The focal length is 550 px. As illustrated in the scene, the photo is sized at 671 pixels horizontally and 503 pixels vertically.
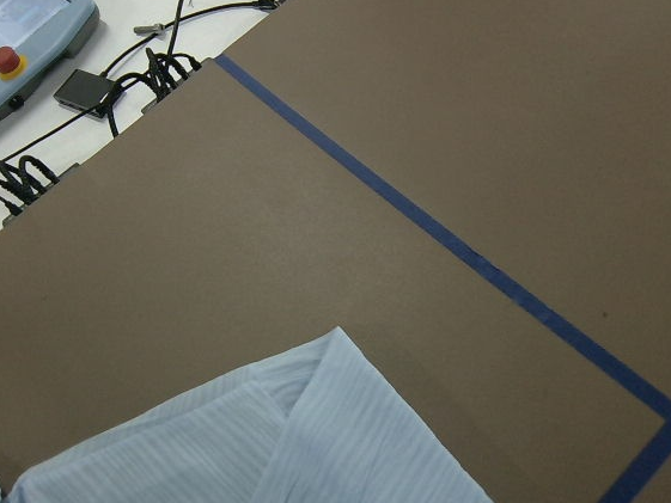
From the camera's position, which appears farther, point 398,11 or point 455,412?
point 398,11

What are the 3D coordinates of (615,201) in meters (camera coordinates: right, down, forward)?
(0.164, -0.029, 0.329)

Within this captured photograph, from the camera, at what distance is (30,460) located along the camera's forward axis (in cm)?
32.2

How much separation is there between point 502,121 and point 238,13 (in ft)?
1.28

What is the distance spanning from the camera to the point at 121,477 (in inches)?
12.09

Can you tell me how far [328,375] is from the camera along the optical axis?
304 mm

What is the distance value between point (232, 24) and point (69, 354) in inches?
16.80

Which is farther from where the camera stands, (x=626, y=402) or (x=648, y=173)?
(x=648, y=173)

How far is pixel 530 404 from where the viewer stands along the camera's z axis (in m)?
0.29

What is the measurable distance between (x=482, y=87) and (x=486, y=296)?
15.7 centimetres

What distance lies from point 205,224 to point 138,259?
0.05 metres

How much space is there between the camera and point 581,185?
1.108ft

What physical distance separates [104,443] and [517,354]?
0.24m

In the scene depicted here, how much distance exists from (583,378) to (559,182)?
0.397ft

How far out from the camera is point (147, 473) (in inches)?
12.02

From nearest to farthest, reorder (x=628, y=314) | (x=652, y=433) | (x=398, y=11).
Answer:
(x=652, y=433), (x=628, y=314), (x=398, y=11)

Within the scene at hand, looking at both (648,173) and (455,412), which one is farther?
(648,173)

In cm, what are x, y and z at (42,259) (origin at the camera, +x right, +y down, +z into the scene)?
(-21.0, 0.6, 39.1)

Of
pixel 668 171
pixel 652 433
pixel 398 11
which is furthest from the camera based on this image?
pixel 398 11

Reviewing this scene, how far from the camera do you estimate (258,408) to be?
12.19 inches

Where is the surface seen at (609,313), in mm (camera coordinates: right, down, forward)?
(146, 33, 300)

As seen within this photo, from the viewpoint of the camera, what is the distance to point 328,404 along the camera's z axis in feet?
0.98

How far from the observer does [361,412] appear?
0.29m
